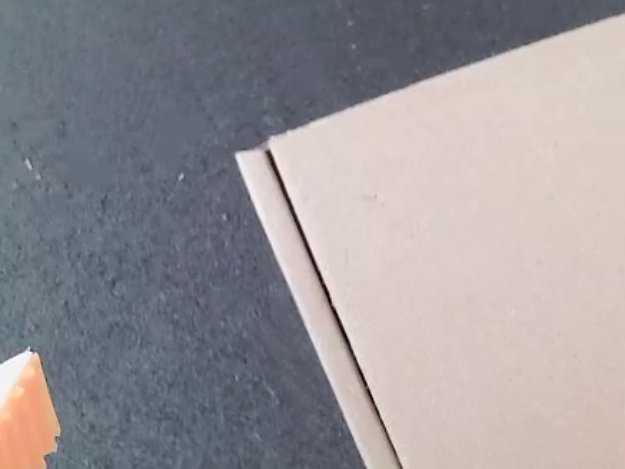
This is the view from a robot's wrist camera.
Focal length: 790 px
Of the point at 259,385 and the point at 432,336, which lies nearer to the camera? The point at 432,336
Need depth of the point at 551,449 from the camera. 13.9cm
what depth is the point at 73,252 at 26.3cm
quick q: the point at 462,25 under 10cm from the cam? No
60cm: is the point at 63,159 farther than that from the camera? No
